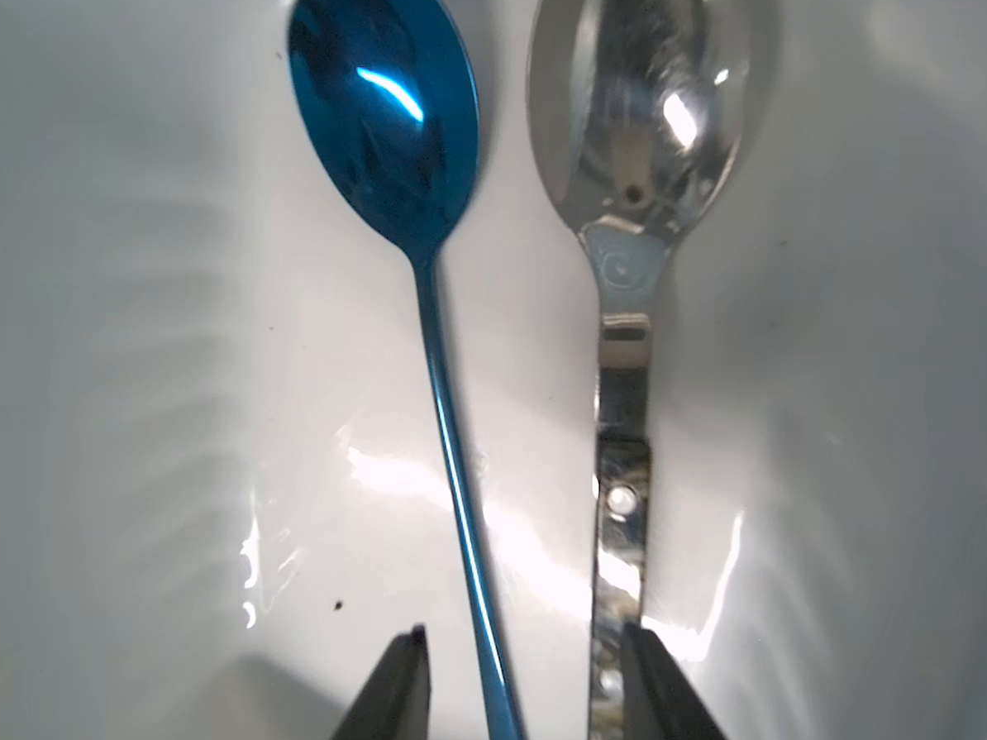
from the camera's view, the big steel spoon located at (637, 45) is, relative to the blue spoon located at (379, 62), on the right.
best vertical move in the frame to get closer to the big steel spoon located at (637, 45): up
